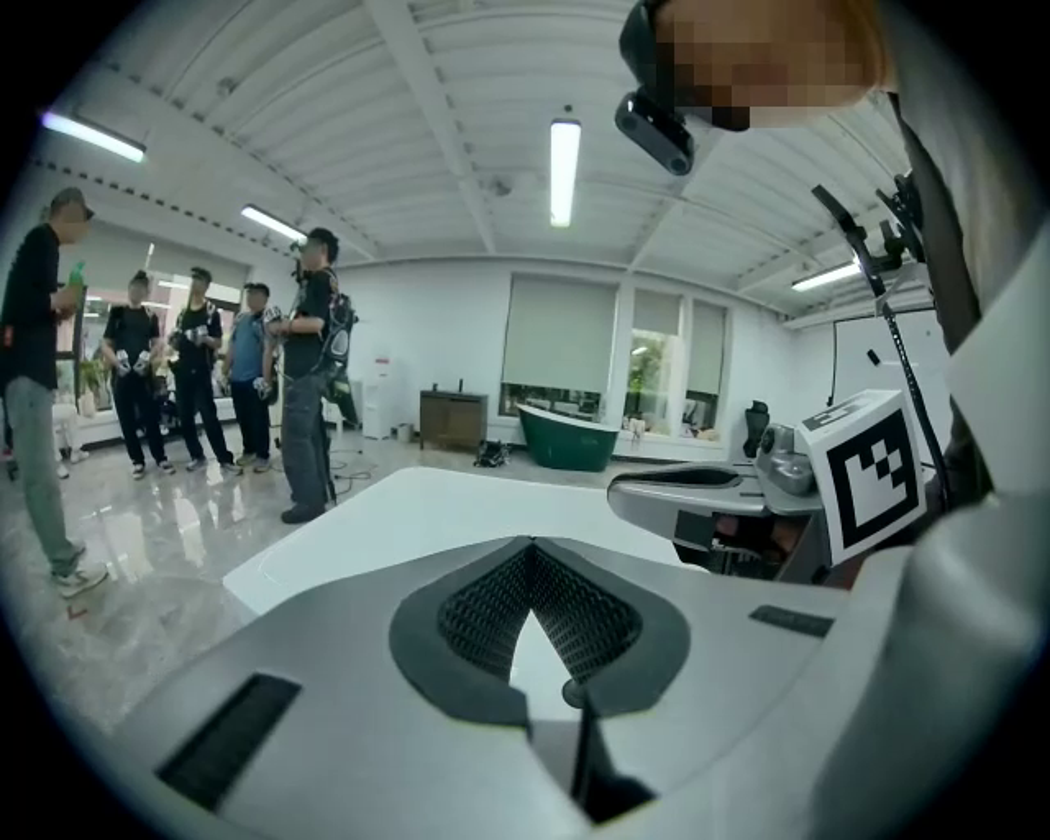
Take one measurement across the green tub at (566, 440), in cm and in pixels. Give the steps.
Actual span ≈ 105.4 cm
Edges: (524, 432), (611, 455)
Apparent span = √((611 − 524)² + (455 − 432)²) = 90 px
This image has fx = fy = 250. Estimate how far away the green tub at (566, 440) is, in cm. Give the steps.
Distance = focal length × actual span / apparent span = 250 × 105.4 / 90 = 292.8 cm
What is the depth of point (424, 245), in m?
2.995
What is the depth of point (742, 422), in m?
3.210
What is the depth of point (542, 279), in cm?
329.1
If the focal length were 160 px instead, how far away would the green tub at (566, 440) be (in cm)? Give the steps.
Distance = focal length × actual span / apparent span = 160 × 105.4 / 90 = 187.4 cm
